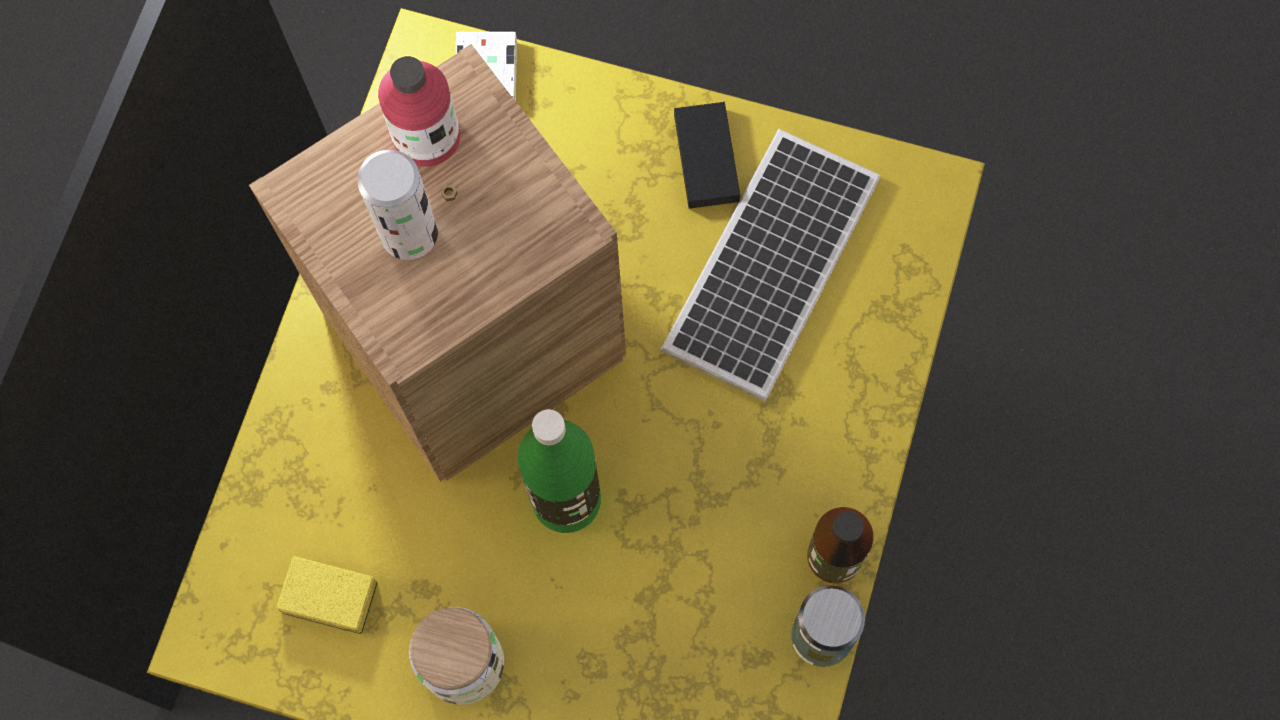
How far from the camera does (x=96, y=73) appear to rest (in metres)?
2.96

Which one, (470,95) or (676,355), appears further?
(676,355)

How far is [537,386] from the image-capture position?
6.055ft

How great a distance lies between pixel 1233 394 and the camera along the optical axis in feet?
9.05

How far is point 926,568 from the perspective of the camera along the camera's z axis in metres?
2.68

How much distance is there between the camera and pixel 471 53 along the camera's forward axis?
167.6 cm

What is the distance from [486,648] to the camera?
5.755ft

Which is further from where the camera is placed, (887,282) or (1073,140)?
(1073,140)

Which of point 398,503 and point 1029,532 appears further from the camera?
point 1029,532

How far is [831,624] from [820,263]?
0.44 meters

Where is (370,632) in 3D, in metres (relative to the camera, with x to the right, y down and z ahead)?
(-0.288, 0.291, 1.877)

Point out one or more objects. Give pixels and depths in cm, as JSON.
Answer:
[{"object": "can", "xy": [827, 625], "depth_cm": 175.0}, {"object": "jar", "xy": [456, 655], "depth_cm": 175.2}]

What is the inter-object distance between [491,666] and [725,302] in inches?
19.22

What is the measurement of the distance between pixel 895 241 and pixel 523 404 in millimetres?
473

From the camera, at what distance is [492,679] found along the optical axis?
1.81 m

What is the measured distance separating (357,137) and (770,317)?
0.54m

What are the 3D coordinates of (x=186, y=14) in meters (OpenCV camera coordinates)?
(-0.512, -0.390, 1.985)

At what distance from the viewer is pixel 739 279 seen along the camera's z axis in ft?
6.48
